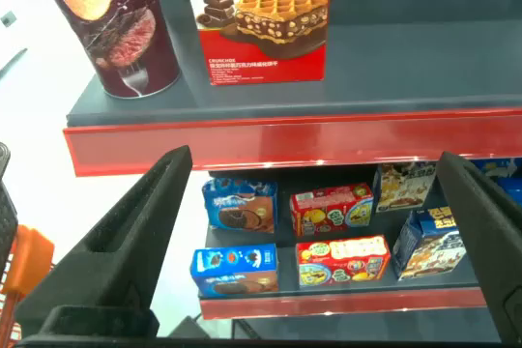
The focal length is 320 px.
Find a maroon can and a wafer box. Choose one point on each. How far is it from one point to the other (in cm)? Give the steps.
Maroon can: at (118, 25), depth ≈ 19.9 cm
Wafer box: at (264, 35), depth ≈ 21.7 cm
Gap in the image plane ≈ 9.1 cm
Depth gap = 21.7 - 19.9 = 1.8 cm
Distance = sqrt(gap in the image plane^2 + depth gap^2) = sqrt(9.1^2 + 1.8^2) = 9.3 cm
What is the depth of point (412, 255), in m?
0.455
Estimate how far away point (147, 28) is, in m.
0.209
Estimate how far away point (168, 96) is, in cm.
23.5
